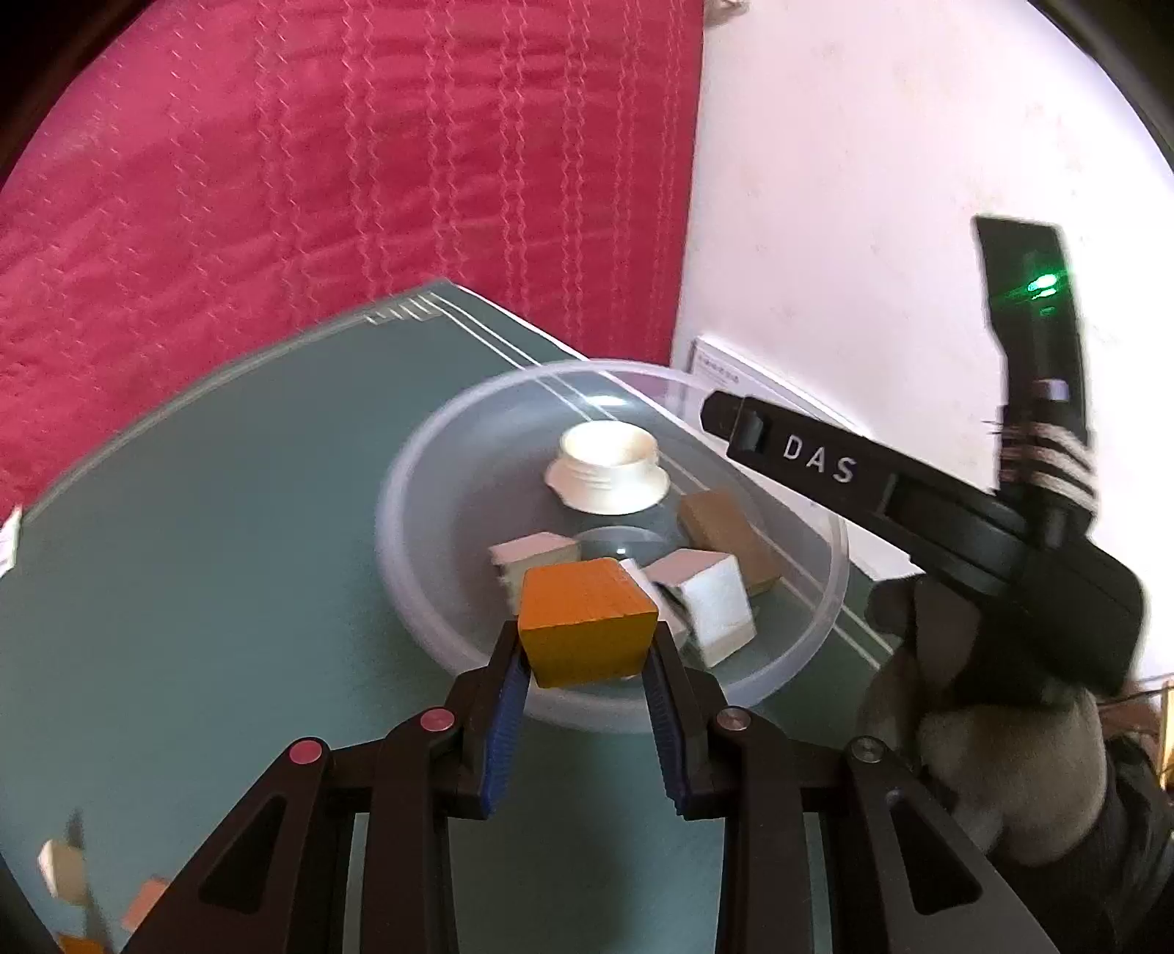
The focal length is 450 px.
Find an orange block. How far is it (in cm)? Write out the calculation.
Location: (588, 624)
Edge pixels: (518, 632), (658, 610)
Apparent span = √((658 − 518)² + (632 − 610)²) = 142 px
Real span ≈ 3.1 cm
Distance from the camera = focal length × real span ÷ apparent span = 450 × 3.1 ÷ 142 = 9.8 cm
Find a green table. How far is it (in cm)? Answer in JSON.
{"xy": [221, 551], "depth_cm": 20.4}
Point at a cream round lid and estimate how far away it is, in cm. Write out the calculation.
Location: (606, 470)
Edge pixels: (547, 468), (662, 468)
Apparent span = 662 − 547 = 115 px
Real span ≈ 6.1 cm
Distance from the camera = focal length × real span ÷ apparent span = 450 × 6.1 ÷ 115 = 23.9 cm
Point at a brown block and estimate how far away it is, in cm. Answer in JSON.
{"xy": [727, 536], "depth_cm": 21.1}
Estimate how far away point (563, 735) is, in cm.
16.2
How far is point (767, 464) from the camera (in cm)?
11.1
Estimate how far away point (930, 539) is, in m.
0.073
